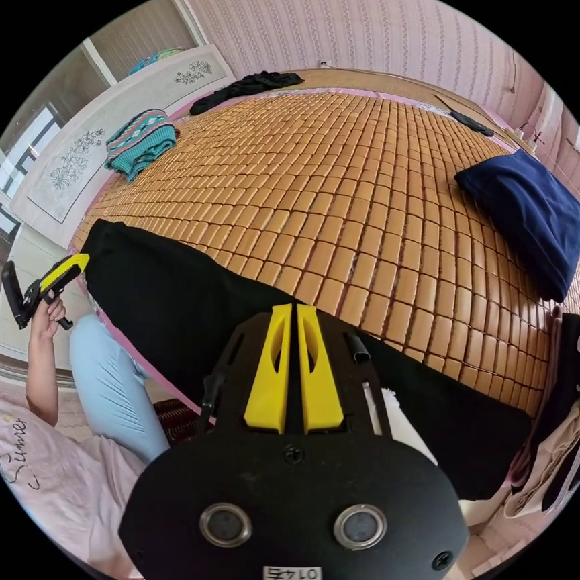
Prompt: What is the distance between the camera and the surface at (x=380, y=327)? Measure in millimeters. Roughly is fine.
Response: Its depth is about 177 mm.

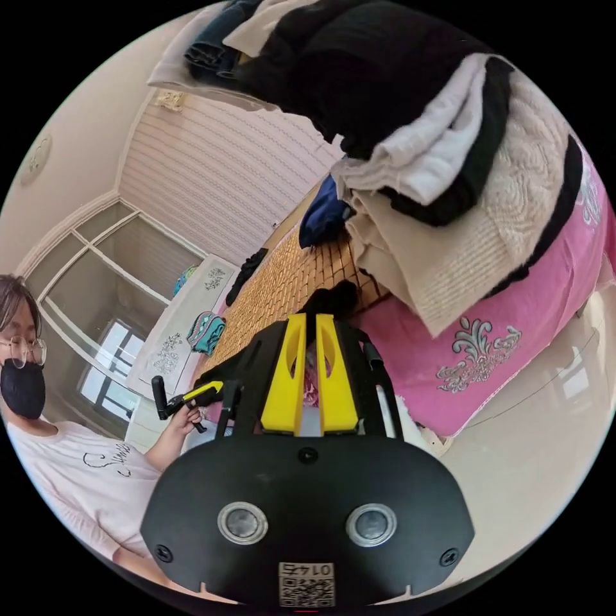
Prompt: What is the distance between the camera and the surface at (x=203, y=188)? Measure in millimeters. Roughly is fine.
Response: Its depth is about 1783 mm.

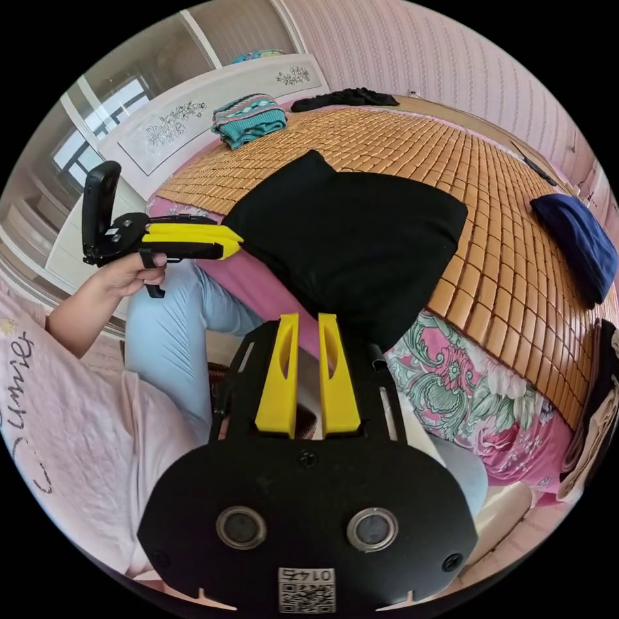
Prompt: What is the distance between the camera and the surface at (x=268, y=412)? Measure in millimeters. Roughly is fine.
Response: Its depth is about 60 mm.

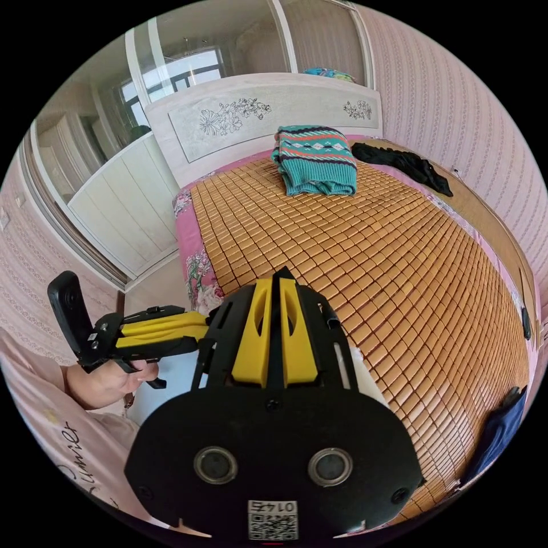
Prompt: What is the distance between the camera and the surface at (x=291, y=230)? Measure in millimeters. Roughly is fine.
Response: Its depth is about 427 mm.

